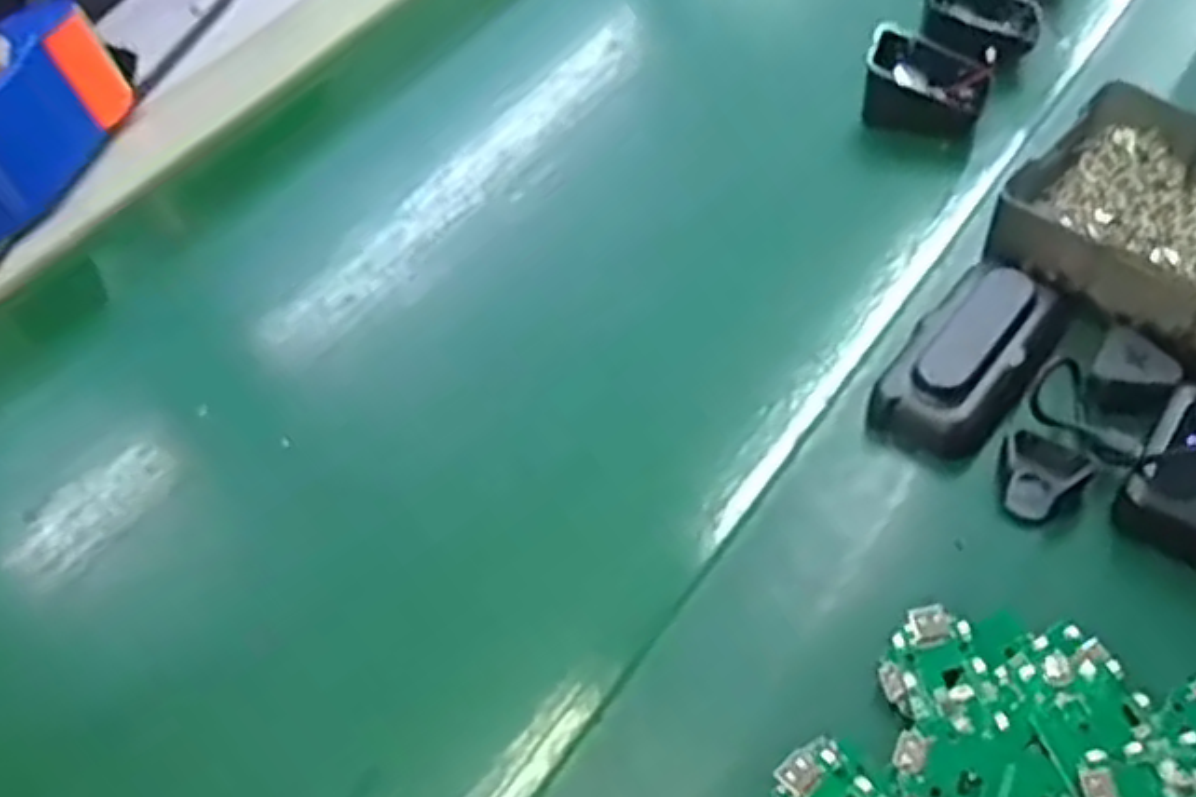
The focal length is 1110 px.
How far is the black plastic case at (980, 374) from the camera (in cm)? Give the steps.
Edges: (1029, 276), (904, 450)
Actual span ≈ 9.6 cm
Span in pixels = √((1029 − 904)² + (450 − 276)²) = 214 px
Distance from the camera = focal length × actual span ÷ span in pixels = 1110 × 9.6 ÷ 214 = 49.8 cm
